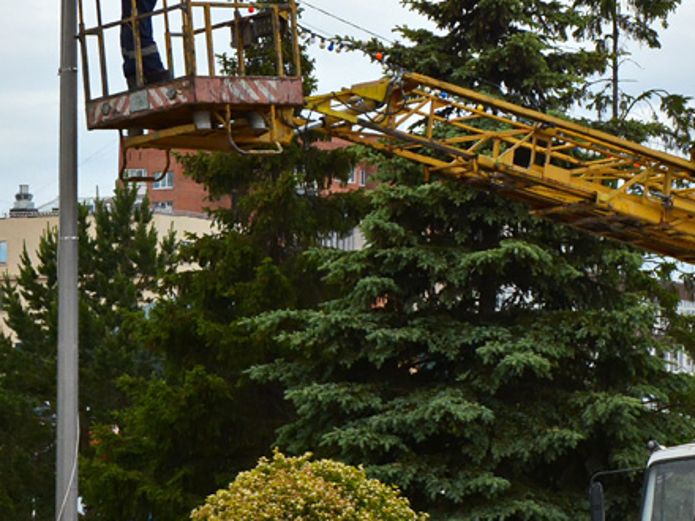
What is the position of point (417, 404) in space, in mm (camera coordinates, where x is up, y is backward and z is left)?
(-1975, -28407, -960)

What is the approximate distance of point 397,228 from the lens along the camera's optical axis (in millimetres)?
29101

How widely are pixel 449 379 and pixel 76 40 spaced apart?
528 inches

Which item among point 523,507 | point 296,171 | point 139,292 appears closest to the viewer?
point 523,507

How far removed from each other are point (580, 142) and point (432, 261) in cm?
1081

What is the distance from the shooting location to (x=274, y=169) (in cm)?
3730

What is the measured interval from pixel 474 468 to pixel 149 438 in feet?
32.2

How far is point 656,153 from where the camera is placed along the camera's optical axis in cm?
1770

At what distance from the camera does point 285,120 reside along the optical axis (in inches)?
646

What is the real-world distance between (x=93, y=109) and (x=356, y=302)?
13157mm

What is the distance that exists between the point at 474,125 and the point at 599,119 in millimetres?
15658

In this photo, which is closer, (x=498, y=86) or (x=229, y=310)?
(x=498, y=86)

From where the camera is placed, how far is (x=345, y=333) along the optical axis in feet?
96.2

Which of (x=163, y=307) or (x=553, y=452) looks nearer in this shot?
(x=553, y=452)

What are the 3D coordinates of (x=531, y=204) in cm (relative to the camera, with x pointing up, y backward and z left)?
(49, -1819, -161)

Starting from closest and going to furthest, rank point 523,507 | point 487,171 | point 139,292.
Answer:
point 487,171, point 523,507, point 139,292

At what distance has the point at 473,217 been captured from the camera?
29.4 metres

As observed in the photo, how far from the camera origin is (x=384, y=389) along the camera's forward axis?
29209 mm

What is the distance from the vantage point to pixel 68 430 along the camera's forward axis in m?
16.6

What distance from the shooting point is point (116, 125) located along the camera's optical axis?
54.2 feet

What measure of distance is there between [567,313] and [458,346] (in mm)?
1633

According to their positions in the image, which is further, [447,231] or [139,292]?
[139,292]

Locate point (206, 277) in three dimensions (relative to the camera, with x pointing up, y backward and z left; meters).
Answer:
(-0.29, -37.04, 2.47)
